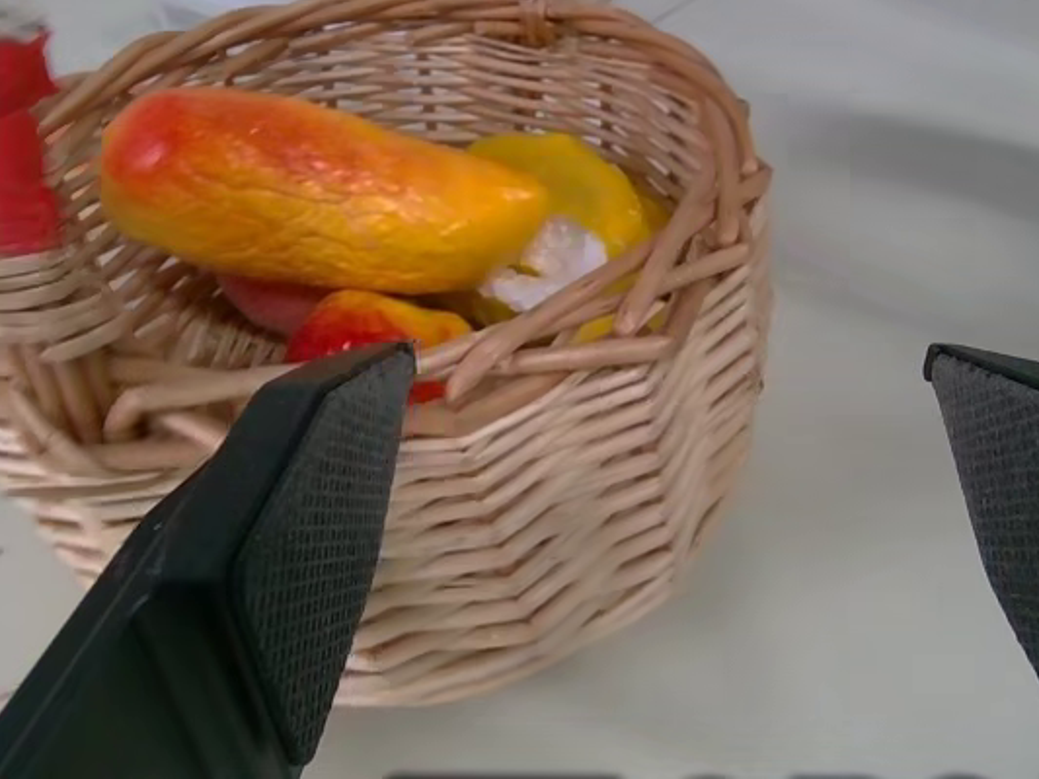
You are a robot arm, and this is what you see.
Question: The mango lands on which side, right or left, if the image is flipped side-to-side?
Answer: Right.

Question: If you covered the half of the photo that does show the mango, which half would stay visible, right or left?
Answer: Right.

